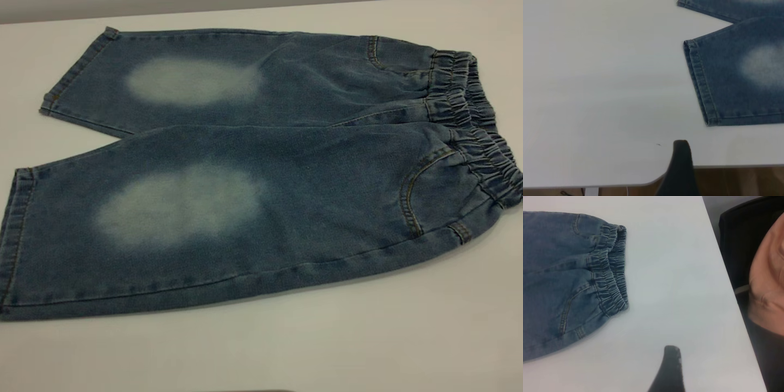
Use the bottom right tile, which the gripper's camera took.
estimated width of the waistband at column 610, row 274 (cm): 7.3
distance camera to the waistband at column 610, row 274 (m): 0.530
